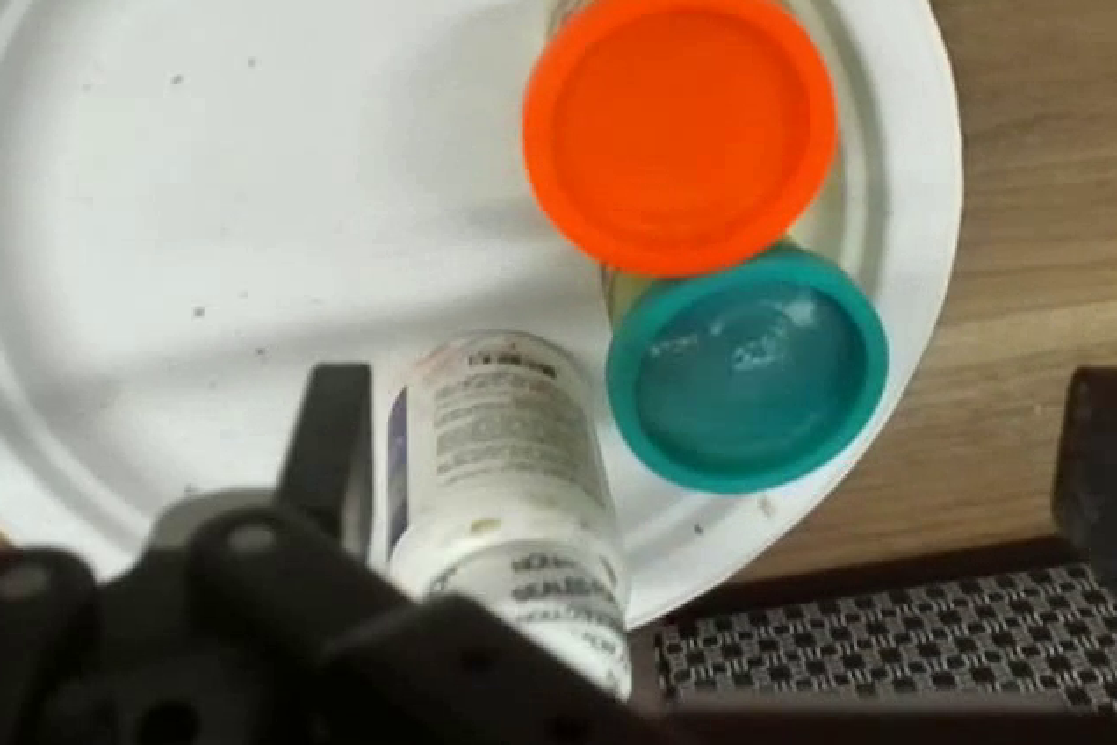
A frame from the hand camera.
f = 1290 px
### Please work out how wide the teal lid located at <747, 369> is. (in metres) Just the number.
0.050

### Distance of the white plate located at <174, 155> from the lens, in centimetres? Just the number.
26.0

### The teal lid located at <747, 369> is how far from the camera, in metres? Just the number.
0.237

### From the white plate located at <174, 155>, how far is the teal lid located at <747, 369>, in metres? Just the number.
0.120

